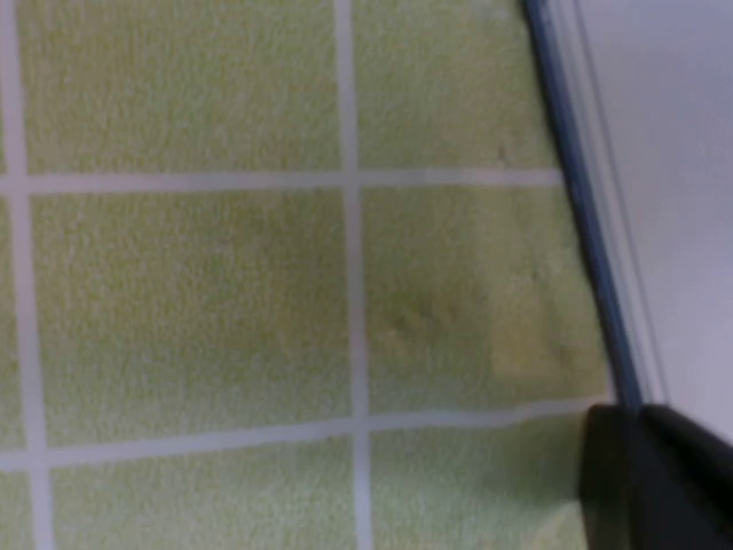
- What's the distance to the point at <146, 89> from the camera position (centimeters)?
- It's about 10.6 centimeters away.
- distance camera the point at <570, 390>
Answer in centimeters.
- Somewhere near 13.0 centimeters.
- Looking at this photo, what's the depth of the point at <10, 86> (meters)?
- About 0.104 meters.
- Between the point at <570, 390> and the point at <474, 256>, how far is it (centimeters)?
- approx 3.2 centimeters
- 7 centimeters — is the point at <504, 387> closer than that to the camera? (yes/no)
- no
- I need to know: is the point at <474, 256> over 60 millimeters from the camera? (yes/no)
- yes
